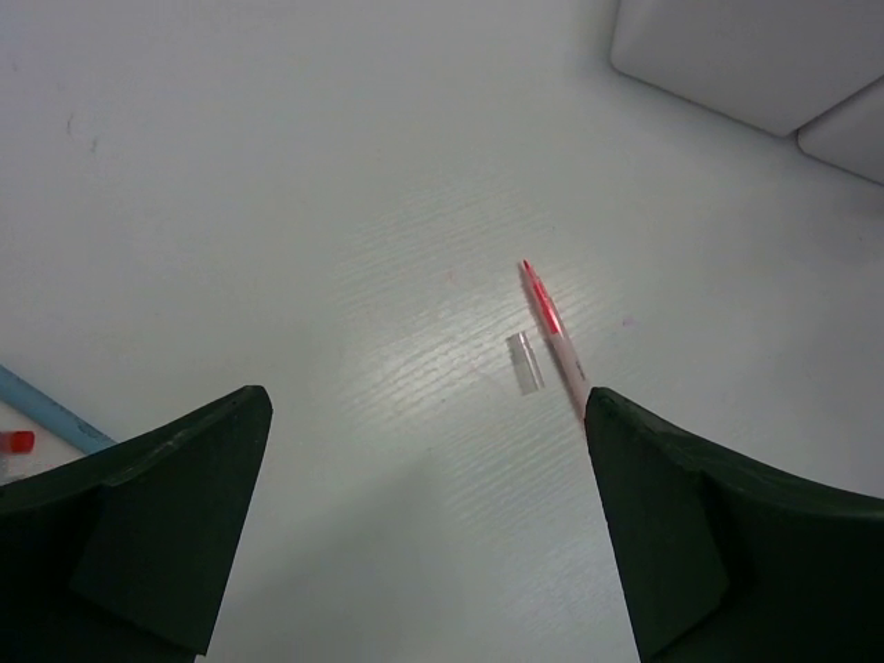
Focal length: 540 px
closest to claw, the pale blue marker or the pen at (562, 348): pen
